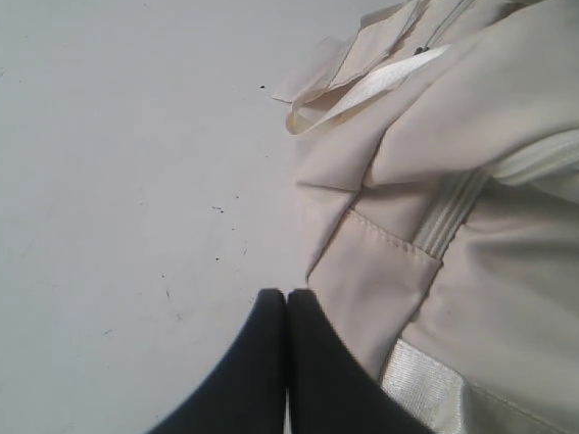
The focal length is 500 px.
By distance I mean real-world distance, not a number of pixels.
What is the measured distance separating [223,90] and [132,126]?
85 mm

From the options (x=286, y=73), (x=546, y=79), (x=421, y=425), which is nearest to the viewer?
(x=421, y=425)

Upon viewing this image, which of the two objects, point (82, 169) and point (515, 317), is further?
point (82, 169)

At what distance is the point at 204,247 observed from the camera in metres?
0.304

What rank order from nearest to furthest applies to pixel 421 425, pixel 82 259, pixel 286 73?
pixel 421 425 < pixel 82 259 < pixel 286 73

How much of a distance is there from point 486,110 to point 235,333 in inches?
6.65

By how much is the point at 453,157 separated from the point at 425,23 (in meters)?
0.237

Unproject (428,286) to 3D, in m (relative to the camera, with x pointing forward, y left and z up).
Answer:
(0.230, -0.062, -0.031)

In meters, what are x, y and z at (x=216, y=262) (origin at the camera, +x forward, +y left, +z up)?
(0.296, 0.043, -0.027)

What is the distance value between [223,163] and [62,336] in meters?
0.156

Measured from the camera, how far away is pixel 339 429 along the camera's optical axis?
0.218 feet

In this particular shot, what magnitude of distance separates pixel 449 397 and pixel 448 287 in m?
0.045

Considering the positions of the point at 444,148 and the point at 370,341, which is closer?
the point at 444,148

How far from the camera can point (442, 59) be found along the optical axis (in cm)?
17.3

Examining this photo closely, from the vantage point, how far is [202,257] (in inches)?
11.73

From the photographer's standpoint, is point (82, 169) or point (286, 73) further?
point (286, 73)

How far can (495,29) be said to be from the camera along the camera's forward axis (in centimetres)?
15.6

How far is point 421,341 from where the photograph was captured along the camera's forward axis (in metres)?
0.225

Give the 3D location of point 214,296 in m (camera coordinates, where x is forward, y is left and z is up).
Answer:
(0.279, 0.041, -0.044)

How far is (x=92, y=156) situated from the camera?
1.183ft

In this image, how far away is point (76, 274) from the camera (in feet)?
0.945

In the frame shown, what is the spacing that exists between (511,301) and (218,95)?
0.961ft

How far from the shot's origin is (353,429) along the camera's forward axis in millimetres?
67
